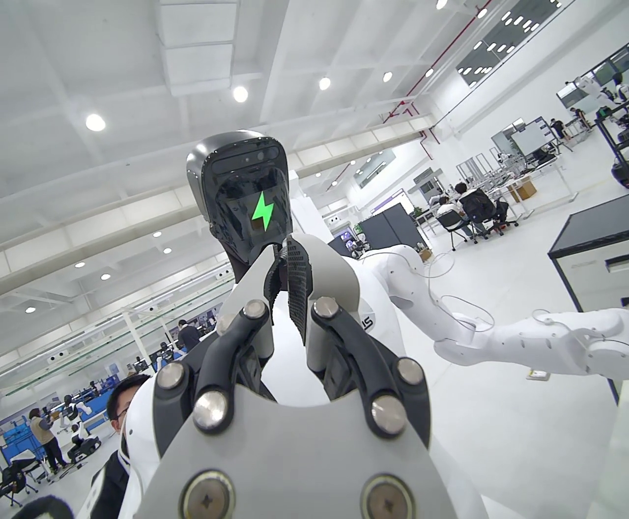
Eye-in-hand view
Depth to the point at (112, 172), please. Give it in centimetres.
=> Depth: 394.7 centimetres.
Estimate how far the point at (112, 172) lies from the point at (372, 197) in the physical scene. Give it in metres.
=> I'd say 5.996 metres.
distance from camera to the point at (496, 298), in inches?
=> The point at (496, 298) sits about 91.1 inches away.
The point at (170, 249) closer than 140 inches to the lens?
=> No.
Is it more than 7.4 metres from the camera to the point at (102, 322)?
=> No.
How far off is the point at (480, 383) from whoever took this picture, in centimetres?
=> About 145.2 centimetres.
